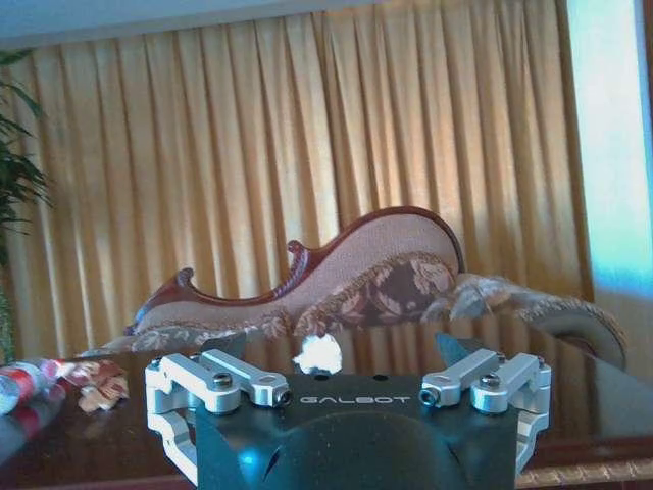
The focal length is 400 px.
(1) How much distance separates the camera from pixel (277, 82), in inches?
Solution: 97.2
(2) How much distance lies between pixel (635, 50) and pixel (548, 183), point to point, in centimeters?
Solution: 95.5
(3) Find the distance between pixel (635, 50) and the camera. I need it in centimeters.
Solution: 162.4
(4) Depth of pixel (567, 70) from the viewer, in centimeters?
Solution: 241.9
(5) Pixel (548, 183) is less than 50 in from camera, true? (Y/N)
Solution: N
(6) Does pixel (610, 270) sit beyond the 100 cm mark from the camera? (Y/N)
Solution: Y
